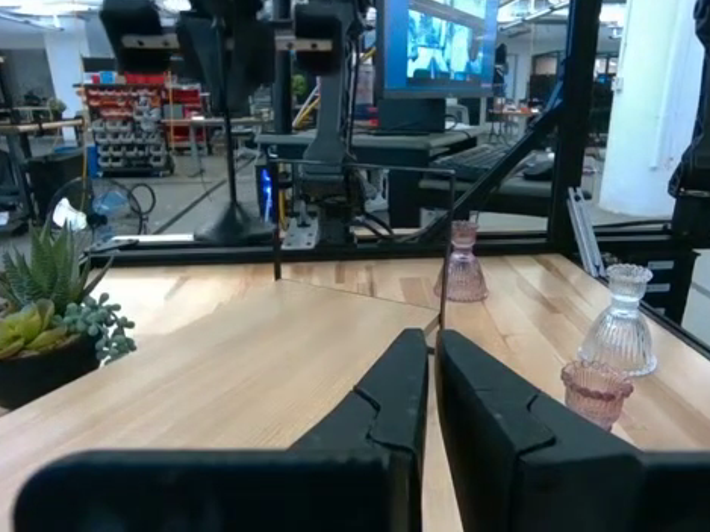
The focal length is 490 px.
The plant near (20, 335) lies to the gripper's left.
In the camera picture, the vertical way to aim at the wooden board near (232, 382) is down.
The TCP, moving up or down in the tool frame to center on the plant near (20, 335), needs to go 0.132 meters down.
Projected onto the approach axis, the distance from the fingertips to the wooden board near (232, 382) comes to 0.219 meters.
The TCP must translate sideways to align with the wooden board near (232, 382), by 0.127 meters to the left.
